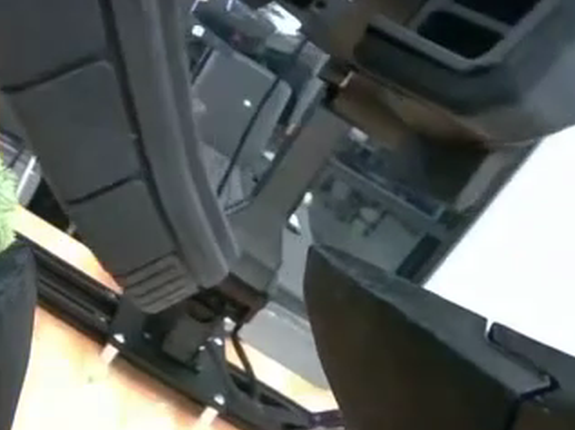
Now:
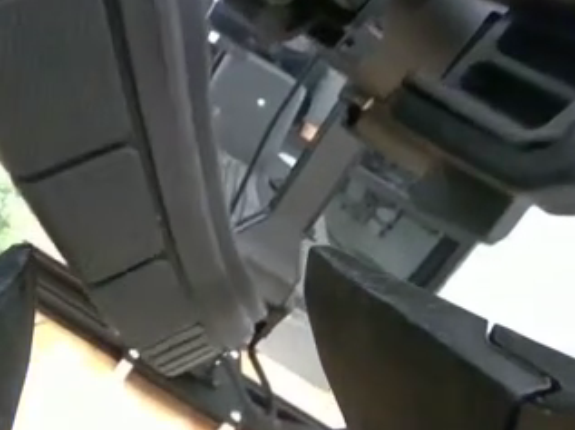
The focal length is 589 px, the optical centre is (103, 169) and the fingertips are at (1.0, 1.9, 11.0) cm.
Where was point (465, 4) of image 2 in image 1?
out of view
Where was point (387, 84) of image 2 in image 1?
[353, 38]
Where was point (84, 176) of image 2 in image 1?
[63, 89]
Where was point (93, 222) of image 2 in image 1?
[72, 139]
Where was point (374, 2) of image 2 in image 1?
out of view
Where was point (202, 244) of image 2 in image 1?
[175, 169]
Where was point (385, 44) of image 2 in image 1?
[354, 7]
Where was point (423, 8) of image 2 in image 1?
out of view
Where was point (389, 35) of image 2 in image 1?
out of view
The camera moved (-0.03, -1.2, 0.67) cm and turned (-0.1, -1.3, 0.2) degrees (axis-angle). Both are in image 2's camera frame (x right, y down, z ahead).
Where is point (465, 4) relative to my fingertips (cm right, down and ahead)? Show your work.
Same point in image 1: out of view, so can't triangulate
Estimated depth ~ 12.8 cm
Right of the camera = (x - centre x) * depth / focal length = (465 - 103) * 12.8 / 589 = 7.9 cm
Down from the camera = (y - centre y) * depth / focal length = (4 - 169) * 12.8 / 589 = -3.6 cm
Offset = (right, down, depth) - fingertips = (7.9, -3.6, 12.8) - (1.0, 1.9, 11.0) = (6.9, -5.5, 1.8) cm
Between the fingers? no
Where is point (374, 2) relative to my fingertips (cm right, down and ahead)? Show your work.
Same point in image 1: out of view, so can't triangulate
Estimated depth ~ 13.6 cm
Right of the camera = (x - centre x) * depth / focal length = (374 - 103) * 13.6 / 589 = 6.3 cm
Down from the camera = (y - centre y) * depth / focal length = (2 - 169) * 13.6 / 589 = -3.9 cm
Offset = (right, down, depth) - fingertips = (6.3, -3.9, 13.6) - (1.0, 1.9, 11.0) = (5.3, -5.8, 2.6) cm
Between the fingers? no
